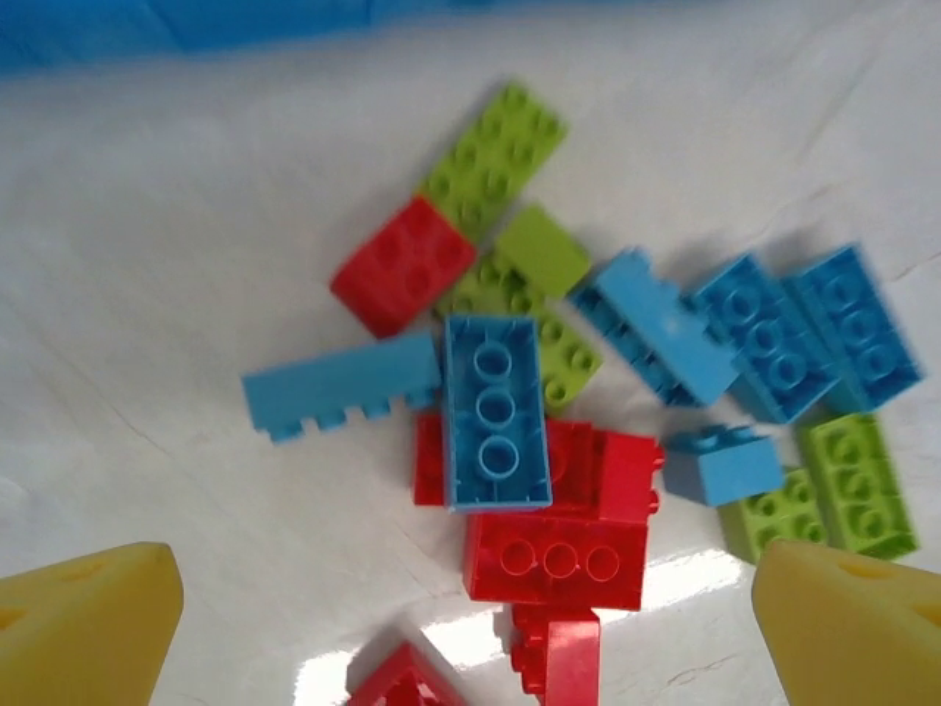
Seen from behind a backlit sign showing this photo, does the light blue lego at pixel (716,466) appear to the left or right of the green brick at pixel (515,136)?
left
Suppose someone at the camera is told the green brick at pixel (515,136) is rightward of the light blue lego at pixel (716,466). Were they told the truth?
no
